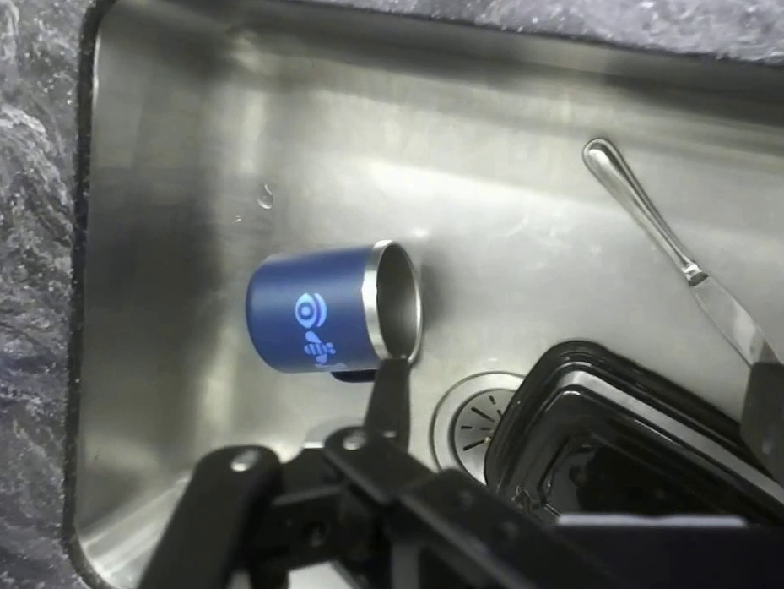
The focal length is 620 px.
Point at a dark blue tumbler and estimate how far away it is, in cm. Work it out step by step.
Location: (334, 307)
Edge pixels: (247, 322), (419, 299)
Span in the image = √((419 − 247)² + (322 − 299)²) = 174 px
Actual span ≈ 12.5 cm
Distance = focal length × actual span / span in the image = 620 × 12.5 / 174 = 44.5 cm
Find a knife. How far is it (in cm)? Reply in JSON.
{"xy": [604, 161], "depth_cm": 42.6}
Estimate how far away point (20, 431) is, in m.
0.44
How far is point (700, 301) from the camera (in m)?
0.42
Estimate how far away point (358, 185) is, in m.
0.49
